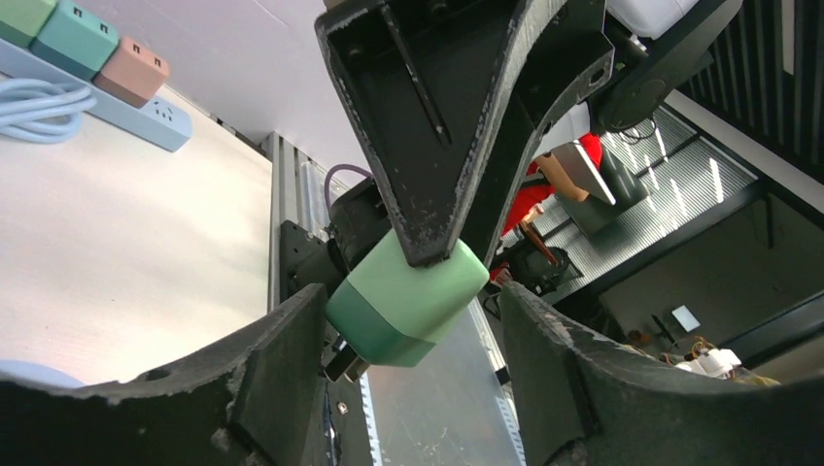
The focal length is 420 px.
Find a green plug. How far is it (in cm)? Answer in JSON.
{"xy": [395, 305], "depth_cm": 12.0}
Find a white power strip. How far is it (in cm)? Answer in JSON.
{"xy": [158, 121], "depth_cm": 40.0}
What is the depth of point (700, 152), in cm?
397.5
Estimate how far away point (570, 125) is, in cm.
34.7
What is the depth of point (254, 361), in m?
0.08
